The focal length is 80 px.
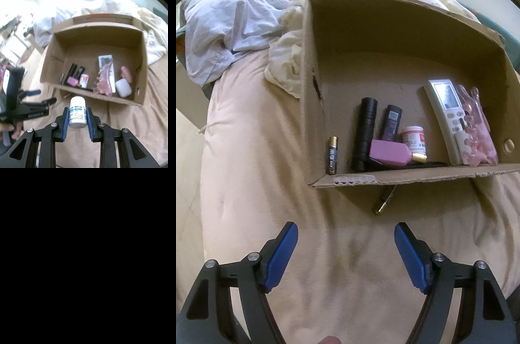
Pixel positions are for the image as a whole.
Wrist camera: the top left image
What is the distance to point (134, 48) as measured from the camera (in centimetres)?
21.3

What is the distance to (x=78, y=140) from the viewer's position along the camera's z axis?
7.53 inches

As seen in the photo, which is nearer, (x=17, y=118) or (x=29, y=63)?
(x=17, y=118)

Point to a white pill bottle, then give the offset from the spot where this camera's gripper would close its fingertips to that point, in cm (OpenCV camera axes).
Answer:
(78, 111), offset (0.1, -0.8, -2.3)

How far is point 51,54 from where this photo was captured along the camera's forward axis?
0.240m

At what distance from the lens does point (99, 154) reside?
155 millimetres

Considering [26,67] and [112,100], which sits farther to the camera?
[26,67]

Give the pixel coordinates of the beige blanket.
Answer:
(143, 129)

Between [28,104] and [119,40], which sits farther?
[119,40]

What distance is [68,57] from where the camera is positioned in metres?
0.312

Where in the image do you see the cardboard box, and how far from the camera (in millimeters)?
(143, 80), 143 millimeters

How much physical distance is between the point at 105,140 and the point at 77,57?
0.950 feet

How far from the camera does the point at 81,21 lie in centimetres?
30.5

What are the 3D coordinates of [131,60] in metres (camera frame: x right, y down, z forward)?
(0.161, -0.082, 0.225)

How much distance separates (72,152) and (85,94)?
0.190 meters

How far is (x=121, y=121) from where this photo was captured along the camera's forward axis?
18.7cm

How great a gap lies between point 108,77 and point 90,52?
138 millimetres

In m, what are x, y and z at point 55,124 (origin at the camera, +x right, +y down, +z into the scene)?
(-0.030, 0.043, 0.073)

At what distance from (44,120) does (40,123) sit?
2.4 centimetres

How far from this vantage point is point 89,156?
0.517 feet
